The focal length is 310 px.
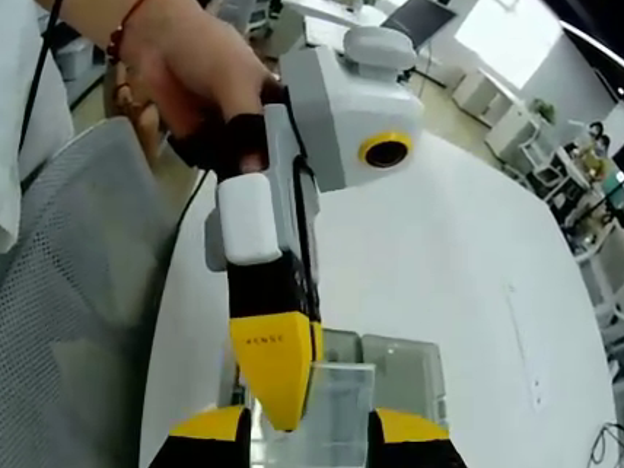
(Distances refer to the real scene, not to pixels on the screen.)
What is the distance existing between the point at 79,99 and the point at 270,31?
1932 mm

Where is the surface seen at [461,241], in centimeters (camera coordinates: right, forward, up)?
(28.5, 54.1, -0.8)

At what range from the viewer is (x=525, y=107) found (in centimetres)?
312.6

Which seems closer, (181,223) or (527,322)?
(181,223)

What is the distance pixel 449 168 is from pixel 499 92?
432.7 centimetres

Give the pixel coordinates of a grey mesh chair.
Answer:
(61, 355)

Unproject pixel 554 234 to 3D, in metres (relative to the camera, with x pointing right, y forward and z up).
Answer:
(0.868, 0.857, 0.032)

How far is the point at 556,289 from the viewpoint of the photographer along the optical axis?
0.630 m

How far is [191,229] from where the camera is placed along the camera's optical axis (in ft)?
1.140

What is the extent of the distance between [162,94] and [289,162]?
0.091m

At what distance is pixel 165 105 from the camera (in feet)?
0.498

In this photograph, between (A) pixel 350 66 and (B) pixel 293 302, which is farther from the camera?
(A) pixel 350 66

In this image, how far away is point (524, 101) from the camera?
3629 mm

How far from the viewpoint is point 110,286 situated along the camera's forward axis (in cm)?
23.5

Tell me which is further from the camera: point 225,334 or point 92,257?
point 225,334

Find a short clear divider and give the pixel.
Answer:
[340,427]

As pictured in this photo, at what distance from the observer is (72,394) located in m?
0.163

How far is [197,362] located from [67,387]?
12.9 centimetres

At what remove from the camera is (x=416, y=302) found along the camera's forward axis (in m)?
0.406

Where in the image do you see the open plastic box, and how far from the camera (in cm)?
[397, 355], 31.3 cm
